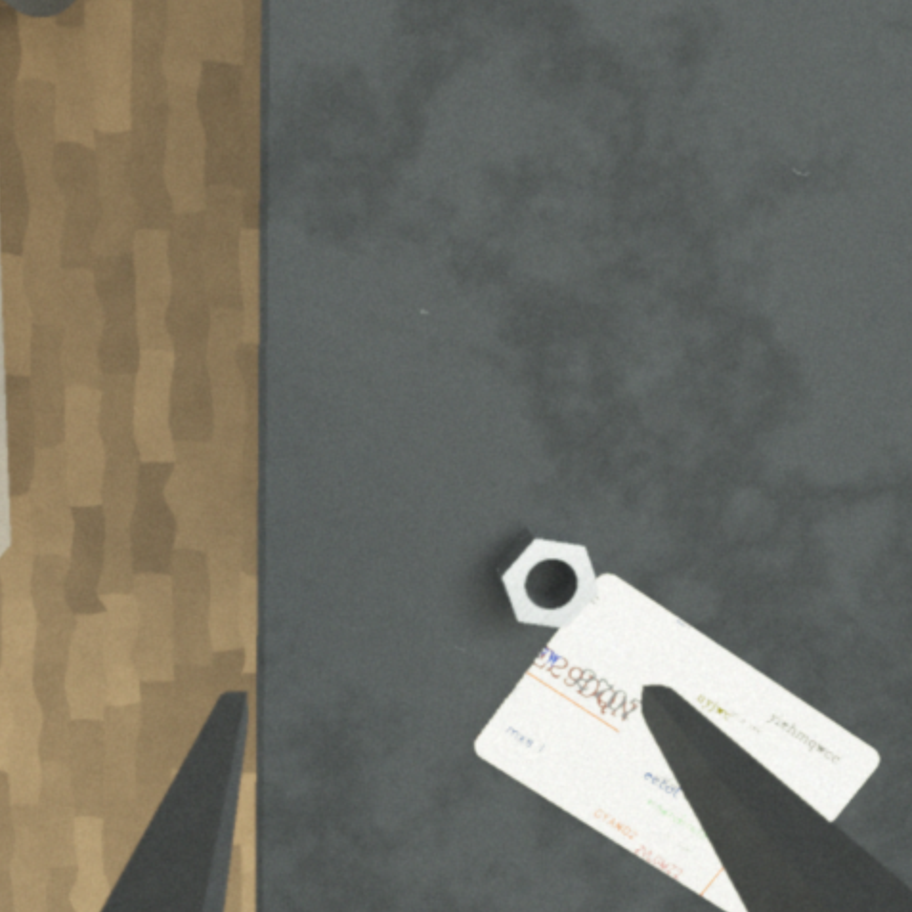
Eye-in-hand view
1. the move, not forward, that aims the claw at the card at [612, 756]? I need it in centimeters. No need to be exact. Leave out the unit. Use signs: + is right and up.
+6, -7
2. Tell me how much farther the gripper must advance to line up with the nut. I need it in centimeters. No need to be exact. Leave out the unit.
11
3. Does aligning the hand with the surface at [834, 155] involve moving right?
yes
4. how far from the surface at [738, 316] are the gripper tips right now
I need it in centimeters. No need to be exact. Leave out the unit.
14
5. Where does the nut sit, left or right, with respect to the gripper?
right
6. lateral offset of the surface at [341, 607] from the gripper fingers? I need it in centimeters. No need to be exact. Leave out the unit. Count right as positive.
-1
